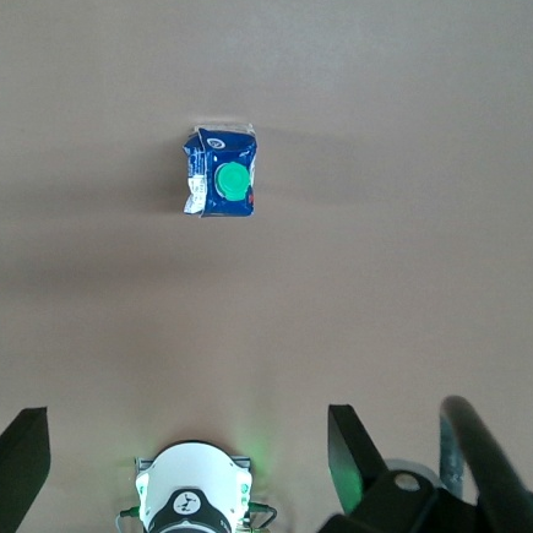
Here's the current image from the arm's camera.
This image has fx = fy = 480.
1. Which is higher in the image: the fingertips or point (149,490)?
The fingertips are higher in the image.
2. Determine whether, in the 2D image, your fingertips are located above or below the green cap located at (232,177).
The fingertips appear below the green cap located at (232,177) in the 2D image.
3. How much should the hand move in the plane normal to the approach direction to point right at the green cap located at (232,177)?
It's 25 millimetres to the right and 86 millimetres up in the gripper's frame.
